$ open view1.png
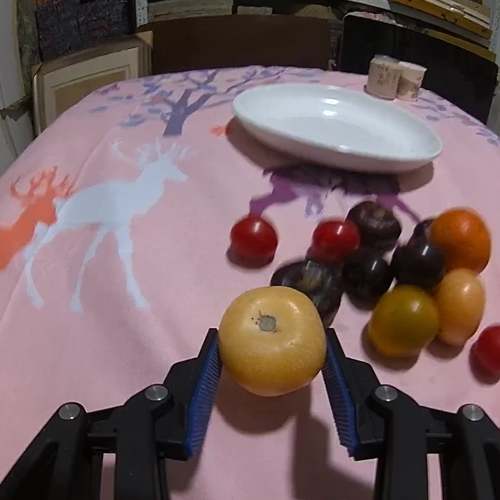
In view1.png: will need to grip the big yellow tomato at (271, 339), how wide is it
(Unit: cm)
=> 4.0
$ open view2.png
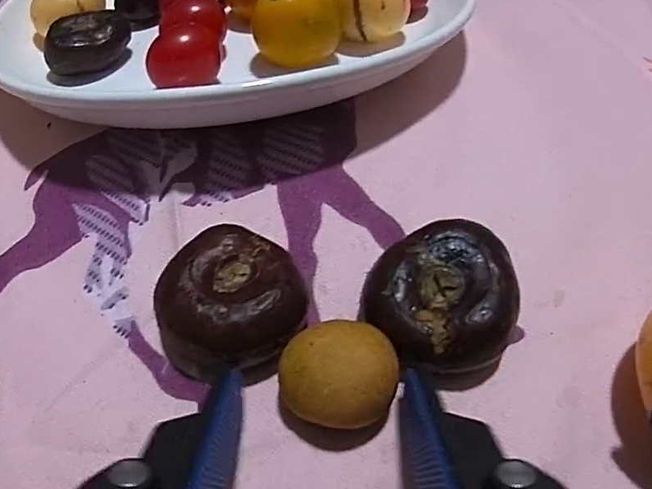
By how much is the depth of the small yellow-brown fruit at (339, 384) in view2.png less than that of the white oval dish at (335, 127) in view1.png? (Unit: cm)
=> 23.9
